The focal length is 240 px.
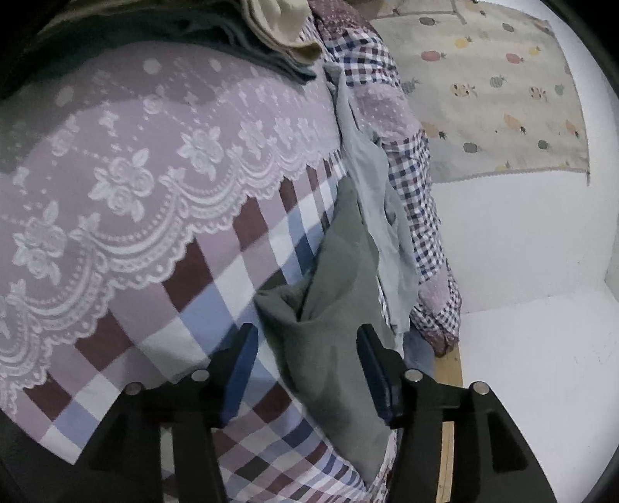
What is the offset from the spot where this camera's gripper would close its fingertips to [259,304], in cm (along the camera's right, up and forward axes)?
(-2.5, 1.5, 0.0)

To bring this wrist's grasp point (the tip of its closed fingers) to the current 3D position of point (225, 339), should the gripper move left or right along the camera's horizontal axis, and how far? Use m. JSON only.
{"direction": "left", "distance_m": 0.039}

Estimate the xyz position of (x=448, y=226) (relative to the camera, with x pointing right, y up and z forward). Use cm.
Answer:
(90.0, 26.2, 127.8)

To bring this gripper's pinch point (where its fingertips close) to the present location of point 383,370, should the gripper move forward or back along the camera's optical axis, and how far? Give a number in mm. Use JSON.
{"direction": "back", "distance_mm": 48}

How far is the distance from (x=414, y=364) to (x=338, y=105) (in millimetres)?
1199

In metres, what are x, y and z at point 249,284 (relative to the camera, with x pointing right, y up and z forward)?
(-0.029, -0.009, 0.124)

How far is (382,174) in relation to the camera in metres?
0.59

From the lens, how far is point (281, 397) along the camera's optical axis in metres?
0.14

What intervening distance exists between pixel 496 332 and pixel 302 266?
73.93 inches

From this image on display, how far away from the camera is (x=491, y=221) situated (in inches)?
45.20

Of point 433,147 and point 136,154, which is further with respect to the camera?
point 433,147

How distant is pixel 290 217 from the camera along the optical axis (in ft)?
0.54

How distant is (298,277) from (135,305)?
0.375 feet

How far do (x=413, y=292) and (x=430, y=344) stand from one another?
0.70 m

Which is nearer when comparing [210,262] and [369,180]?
[210,262]

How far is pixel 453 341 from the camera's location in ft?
3.89

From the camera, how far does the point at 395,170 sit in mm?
778

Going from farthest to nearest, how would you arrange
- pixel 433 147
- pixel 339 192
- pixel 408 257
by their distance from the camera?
pixel 433 147 > pixel 408 257 > pixel 339 192

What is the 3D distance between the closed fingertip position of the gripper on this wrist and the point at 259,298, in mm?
31

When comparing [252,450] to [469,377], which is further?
[469,377]

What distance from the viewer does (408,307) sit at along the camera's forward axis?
780 mm

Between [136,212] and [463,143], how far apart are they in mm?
1473

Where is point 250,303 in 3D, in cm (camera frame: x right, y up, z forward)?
(-2.9, -1.9, 12.5)

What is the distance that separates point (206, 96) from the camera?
0.09 metres

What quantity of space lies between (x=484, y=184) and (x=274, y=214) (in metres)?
1.49

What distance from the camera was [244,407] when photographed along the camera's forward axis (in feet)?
0.38

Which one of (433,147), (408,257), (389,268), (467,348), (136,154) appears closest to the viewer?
(136,154)
